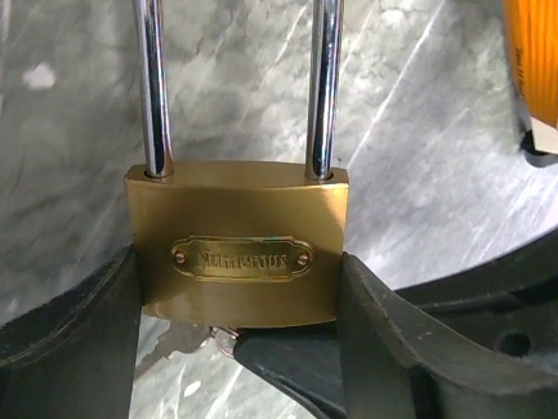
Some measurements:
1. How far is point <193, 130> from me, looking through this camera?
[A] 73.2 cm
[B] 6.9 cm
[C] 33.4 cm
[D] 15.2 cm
D
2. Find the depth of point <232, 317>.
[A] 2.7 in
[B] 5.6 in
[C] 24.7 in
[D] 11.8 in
B
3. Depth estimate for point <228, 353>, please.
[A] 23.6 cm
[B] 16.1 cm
B
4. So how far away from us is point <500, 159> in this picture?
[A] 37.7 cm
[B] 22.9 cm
A
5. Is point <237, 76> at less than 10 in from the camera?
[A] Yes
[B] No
A
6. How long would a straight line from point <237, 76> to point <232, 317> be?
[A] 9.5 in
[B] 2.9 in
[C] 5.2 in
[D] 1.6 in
B
